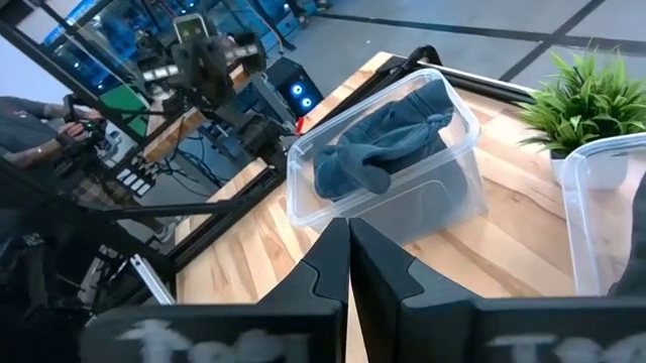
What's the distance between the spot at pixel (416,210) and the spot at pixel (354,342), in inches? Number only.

7.4

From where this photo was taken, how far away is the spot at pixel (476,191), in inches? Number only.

16.3

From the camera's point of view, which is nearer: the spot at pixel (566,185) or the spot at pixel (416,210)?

spot at pixel (566,185)

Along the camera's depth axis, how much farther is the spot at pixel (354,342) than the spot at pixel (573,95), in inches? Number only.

4.2

